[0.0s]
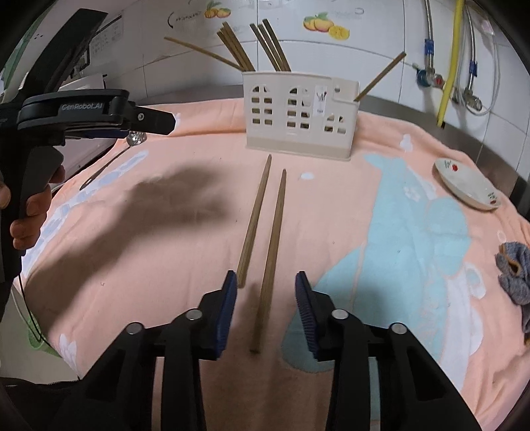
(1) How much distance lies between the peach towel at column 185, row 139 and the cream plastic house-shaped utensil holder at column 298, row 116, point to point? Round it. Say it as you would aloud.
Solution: twenty-six centimetres
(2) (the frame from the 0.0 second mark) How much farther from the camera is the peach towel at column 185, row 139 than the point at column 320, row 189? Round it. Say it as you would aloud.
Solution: sixteen centimetres
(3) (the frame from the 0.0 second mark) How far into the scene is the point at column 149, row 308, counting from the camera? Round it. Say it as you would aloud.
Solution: fourteen centimetres
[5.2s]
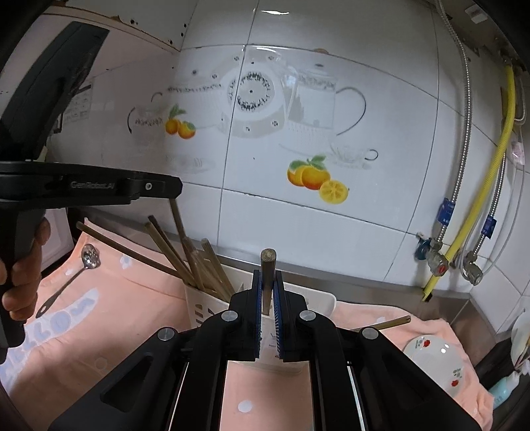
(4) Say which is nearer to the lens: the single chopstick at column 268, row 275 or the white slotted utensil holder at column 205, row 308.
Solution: the single chopstick
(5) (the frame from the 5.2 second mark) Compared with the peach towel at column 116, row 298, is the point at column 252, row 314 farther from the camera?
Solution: no
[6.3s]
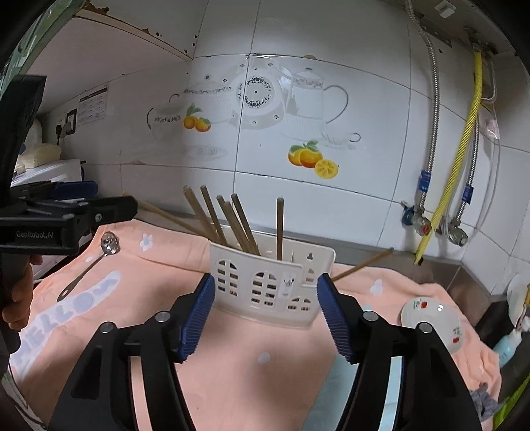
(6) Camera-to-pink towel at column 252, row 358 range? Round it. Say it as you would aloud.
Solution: twenty-seven centimetres
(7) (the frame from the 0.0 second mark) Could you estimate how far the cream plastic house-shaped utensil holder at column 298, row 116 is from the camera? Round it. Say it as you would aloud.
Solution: twenty-nine centimetres
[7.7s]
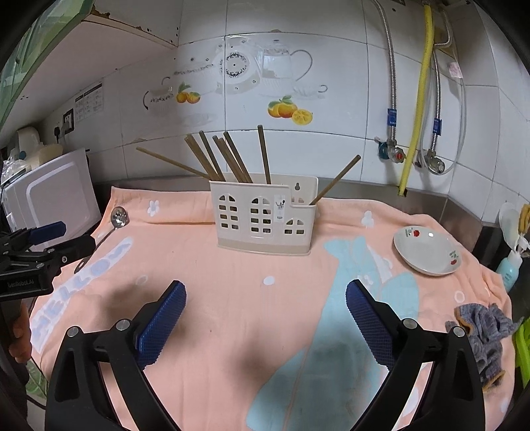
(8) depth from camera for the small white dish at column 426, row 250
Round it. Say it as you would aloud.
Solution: thirty-seven centimetres
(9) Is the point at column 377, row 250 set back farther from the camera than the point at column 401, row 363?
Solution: yes
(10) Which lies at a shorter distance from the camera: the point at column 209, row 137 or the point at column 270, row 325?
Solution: the point at column 270, row 325
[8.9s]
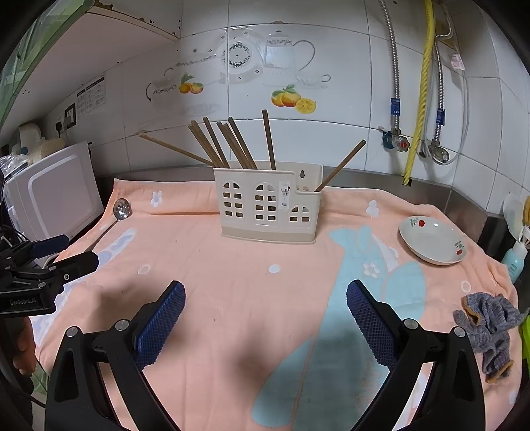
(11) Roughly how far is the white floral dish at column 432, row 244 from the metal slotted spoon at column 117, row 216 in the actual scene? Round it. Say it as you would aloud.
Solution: eighty-two centimetres
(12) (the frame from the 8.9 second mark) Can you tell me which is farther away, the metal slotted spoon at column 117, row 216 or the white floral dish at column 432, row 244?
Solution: the metal slotted spoon
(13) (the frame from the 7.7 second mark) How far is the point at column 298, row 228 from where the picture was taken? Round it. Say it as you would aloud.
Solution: thirty-seven centimetres
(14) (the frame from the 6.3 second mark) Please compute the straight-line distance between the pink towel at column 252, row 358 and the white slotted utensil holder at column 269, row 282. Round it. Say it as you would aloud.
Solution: thirteen centimetres
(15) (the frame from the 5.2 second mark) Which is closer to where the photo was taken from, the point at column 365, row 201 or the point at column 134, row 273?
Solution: the point at column 365, row 201
